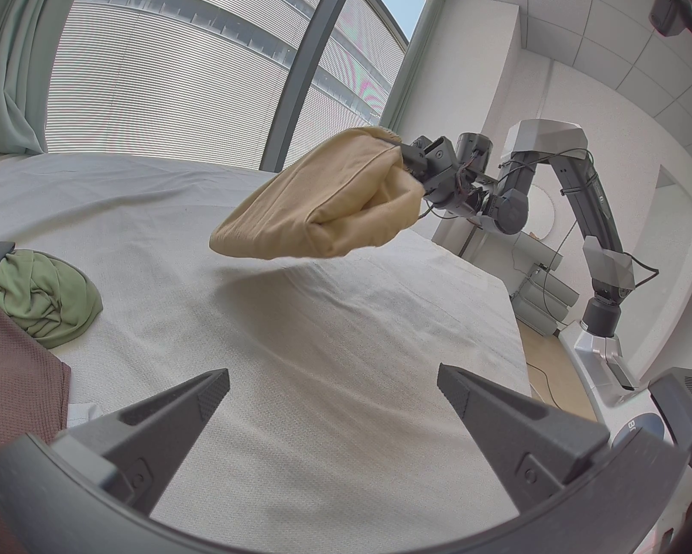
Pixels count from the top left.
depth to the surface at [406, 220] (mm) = 152
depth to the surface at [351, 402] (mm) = 209
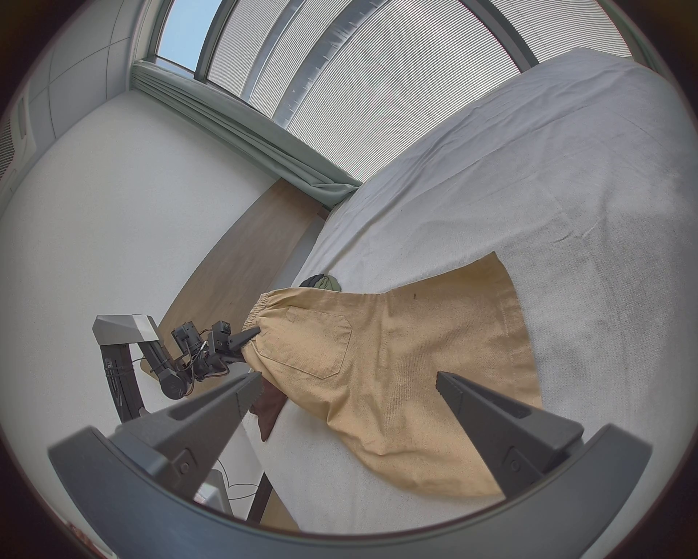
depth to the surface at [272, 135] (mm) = 987
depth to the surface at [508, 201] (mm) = 226
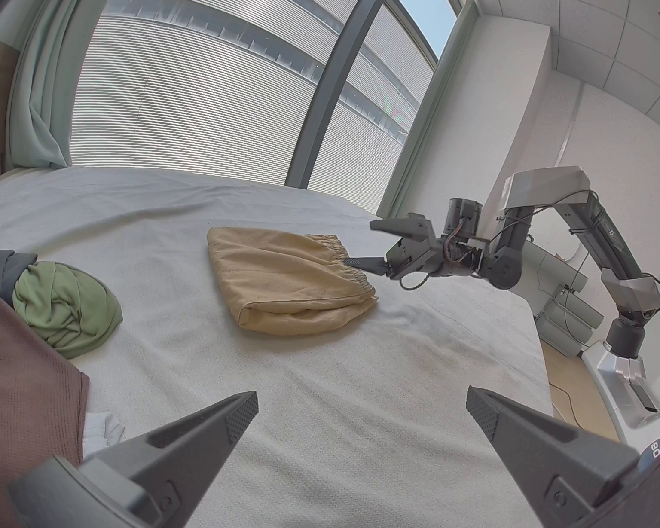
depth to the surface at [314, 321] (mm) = 263
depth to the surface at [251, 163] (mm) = 1261
